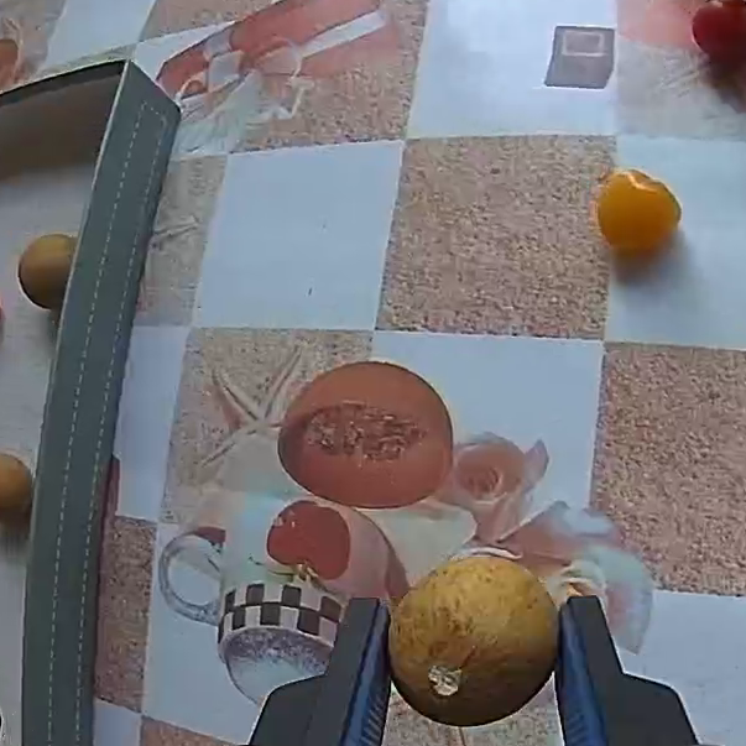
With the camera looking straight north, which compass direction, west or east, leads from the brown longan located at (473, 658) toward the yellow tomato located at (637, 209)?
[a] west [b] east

b

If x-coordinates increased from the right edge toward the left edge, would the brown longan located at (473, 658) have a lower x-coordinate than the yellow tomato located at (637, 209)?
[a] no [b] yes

a

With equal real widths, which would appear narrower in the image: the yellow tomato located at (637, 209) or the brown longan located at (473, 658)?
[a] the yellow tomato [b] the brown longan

a

